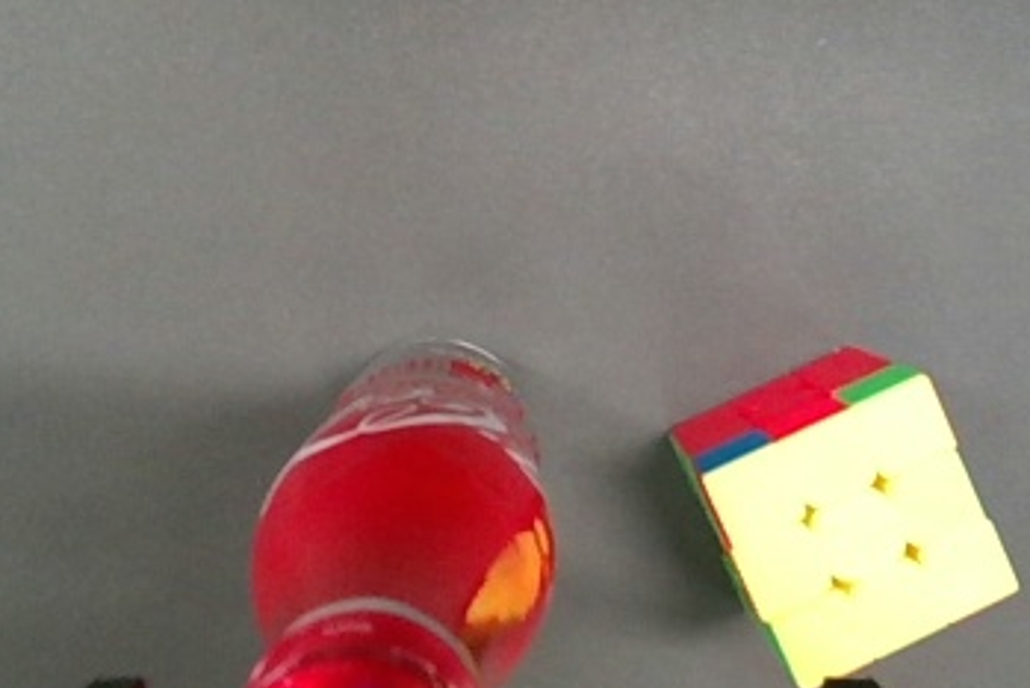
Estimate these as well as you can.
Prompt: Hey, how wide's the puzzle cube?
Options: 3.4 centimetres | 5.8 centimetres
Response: 5.8 centimetres

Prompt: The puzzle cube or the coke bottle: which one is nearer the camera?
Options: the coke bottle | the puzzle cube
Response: the coke bottle

